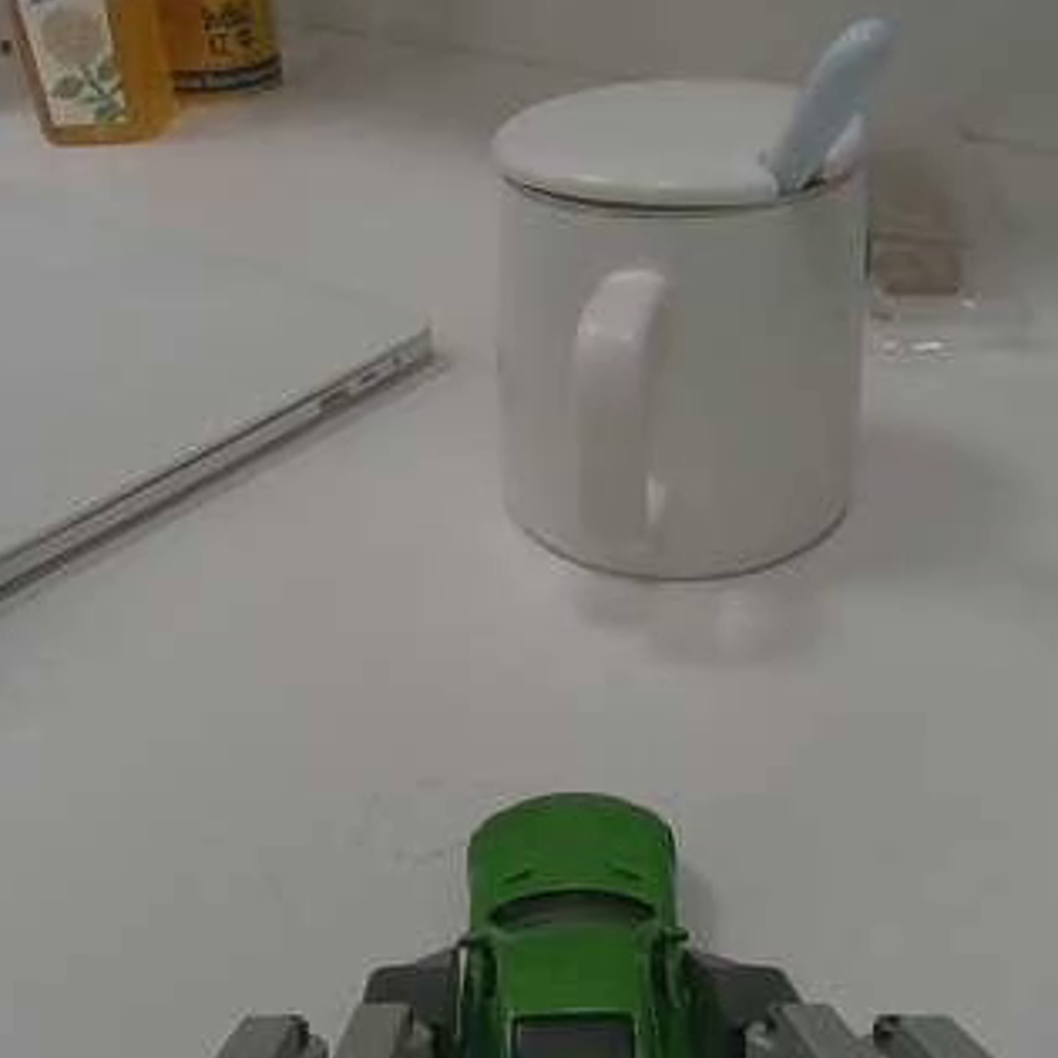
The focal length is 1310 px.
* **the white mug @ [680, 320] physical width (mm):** 82
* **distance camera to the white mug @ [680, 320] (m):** 0.271
